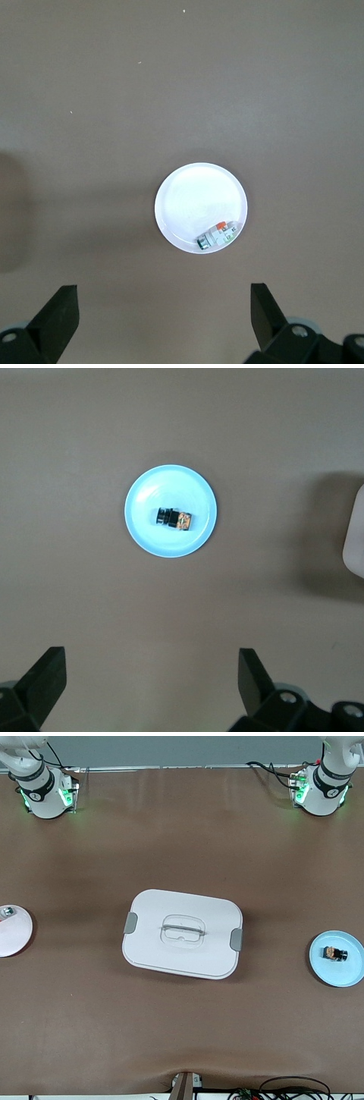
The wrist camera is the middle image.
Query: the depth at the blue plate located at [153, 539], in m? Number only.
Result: 0.613
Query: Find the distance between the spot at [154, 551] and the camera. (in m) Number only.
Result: 0.610
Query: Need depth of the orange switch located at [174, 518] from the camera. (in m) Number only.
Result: 0.589
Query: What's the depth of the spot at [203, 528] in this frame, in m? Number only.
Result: 0.603
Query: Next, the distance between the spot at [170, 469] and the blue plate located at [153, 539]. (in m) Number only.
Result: 0.143
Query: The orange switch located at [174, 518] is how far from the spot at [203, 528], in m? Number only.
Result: 0.063
